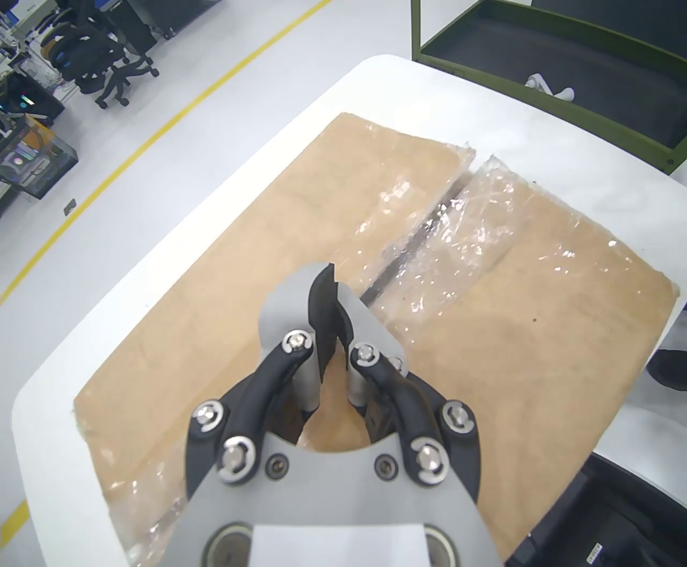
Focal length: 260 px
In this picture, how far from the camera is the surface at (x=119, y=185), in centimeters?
160.9 cm, roughly.
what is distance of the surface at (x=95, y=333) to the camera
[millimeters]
I'd say 420 mm.
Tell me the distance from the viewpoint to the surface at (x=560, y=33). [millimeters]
Close to 617 mm.
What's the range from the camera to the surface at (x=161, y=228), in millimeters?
Somewhere near 1368 mm.
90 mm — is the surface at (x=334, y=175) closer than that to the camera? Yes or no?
no
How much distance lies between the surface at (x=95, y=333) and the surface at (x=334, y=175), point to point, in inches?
approx 19.7 in
